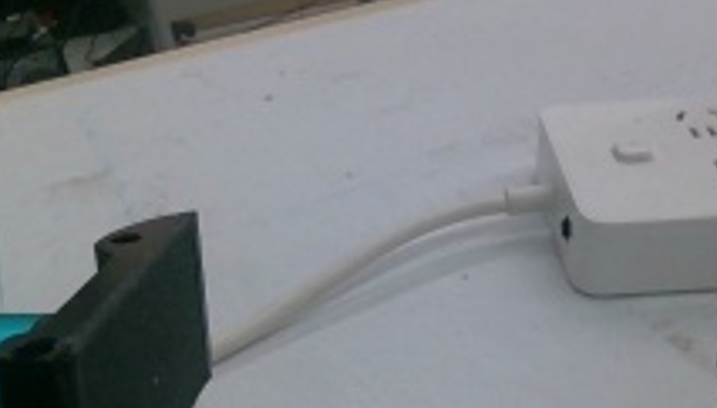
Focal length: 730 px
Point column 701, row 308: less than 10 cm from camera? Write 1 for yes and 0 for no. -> 0
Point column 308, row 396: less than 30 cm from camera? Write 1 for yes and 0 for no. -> 1
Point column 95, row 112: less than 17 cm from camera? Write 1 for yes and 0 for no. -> 0
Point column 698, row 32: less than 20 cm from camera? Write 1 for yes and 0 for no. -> 0
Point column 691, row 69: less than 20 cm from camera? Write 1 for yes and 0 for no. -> 0
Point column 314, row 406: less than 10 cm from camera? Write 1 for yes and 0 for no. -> 0
